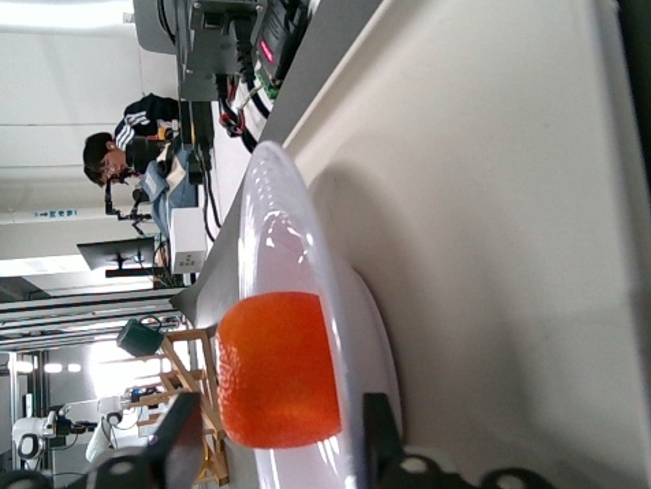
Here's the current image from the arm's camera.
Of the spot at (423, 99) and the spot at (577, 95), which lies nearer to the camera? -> The spot at (577, 95).
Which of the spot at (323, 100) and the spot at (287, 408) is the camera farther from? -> The spot at (323, 100).
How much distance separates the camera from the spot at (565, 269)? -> 11.6 centimetres.
